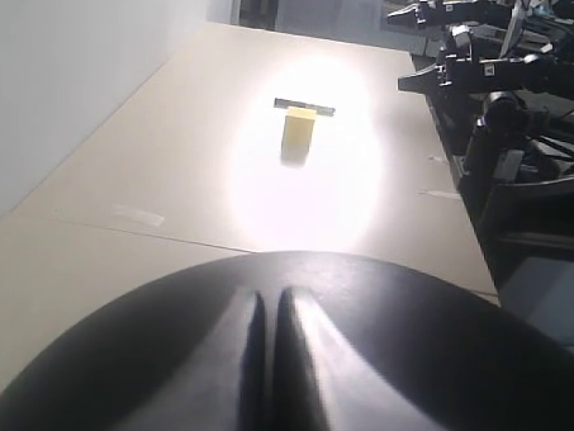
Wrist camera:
Checking: how far is pixel (356, 336) from my camera right now, in feet? Number only.
0.5
From the viewpoint of this shot, is pixel (88, 60) under 2.4 ft away?
No
How far is pixel (0, 283) from where the picture was taken, in feet? Number only.
2.4
What's the camera's distance to pixel (369, 24), in feet? Number only.
8.3
